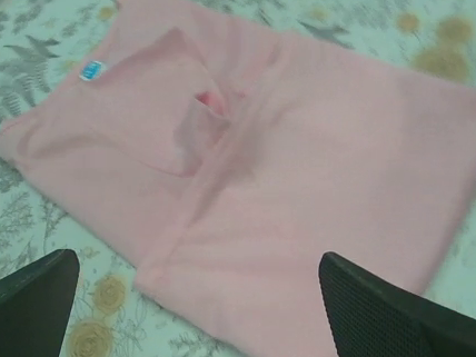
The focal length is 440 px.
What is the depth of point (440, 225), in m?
0.317
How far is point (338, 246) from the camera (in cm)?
32.7
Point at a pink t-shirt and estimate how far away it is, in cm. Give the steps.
Location: (234, 150)
Endpoints: (160, 303), (311, 38)
Size in the image = sqrt((311 - 160)^2 + (303 - 38)^2) = 305 px
Actual size: about 27.4 cm
Depth = focal length * actual size / size in the image = 440 * 27.4 / 305 = 39.5 cm
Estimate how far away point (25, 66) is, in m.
0.471
